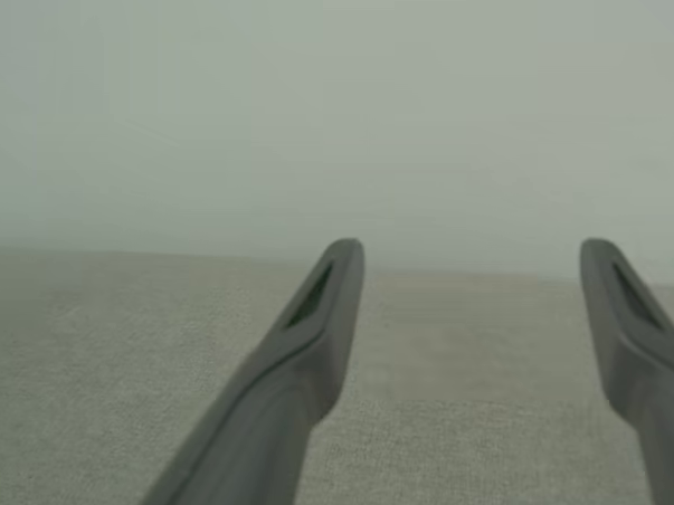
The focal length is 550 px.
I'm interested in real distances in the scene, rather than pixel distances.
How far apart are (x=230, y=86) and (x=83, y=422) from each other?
435 millimetres

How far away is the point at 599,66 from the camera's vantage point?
0.528 metres

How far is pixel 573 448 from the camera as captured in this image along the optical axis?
0.921 ft

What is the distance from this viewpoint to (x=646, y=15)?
1.623 ft

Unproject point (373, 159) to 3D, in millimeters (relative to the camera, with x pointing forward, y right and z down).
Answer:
(647, 42, -110)

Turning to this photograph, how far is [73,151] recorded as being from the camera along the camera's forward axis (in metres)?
0.782

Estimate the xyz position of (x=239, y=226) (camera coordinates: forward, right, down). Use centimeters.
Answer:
(74.1, -12.0, -3.5)

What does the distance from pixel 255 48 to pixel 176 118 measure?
139mm

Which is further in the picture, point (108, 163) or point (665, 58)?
point (108, 163)

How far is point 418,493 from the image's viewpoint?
0.270m

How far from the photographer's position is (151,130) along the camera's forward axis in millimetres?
729

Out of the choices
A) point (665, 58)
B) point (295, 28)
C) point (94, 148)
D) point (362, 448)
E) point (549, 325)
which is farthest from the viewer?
point (94, 148)

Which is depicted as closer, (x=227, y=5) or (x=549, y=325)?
(x=549, y=325)

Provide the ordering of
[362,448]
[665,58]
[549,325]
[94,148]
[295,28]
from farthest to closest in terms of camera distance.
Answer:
[94,148]
[295,28]
[665,58]
[549,325]
[362,448]

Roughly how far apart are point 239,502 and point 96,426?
306 millimetres

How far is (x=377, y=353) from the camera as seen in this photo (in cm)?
37.6

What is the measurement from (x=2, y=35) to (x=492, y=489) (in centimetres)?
78.1

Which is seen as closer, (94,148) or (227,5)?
(227,5)

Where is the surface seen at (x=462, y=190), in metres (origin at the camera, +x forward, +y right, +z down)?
(0.627, 0.144, -0.073)

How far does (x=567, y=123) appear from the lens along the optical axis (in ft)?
1.840

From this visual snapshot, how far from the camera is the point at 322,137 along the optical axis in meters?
0.658

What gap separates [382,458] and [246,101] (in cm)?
49.3

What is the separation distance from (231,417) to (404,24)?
1.881ft
